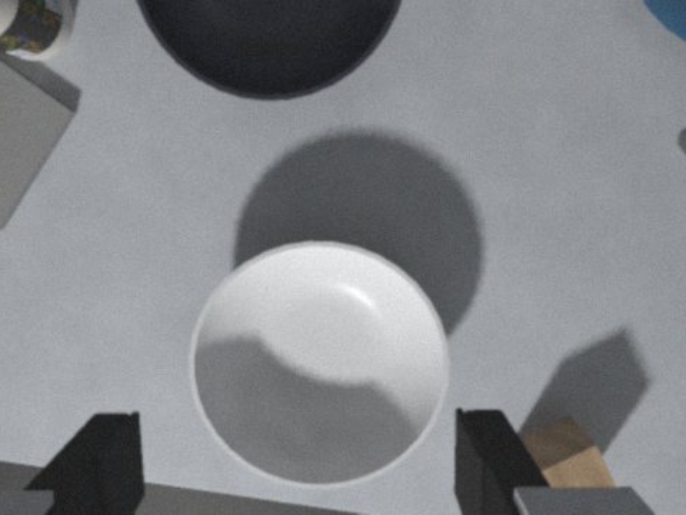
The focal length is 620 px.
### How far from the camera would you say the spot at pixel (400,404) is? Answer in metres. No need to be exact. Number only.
0.37

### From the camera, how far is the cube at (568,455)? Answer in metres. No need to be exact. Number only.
0.36

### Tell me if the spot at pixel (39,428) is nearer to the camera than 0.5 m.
Yes.

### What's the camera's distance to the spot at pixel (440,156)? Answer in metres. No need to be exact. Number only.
0.36

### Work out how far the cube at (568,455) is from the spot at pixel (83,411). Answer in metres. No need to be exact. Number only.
0.30

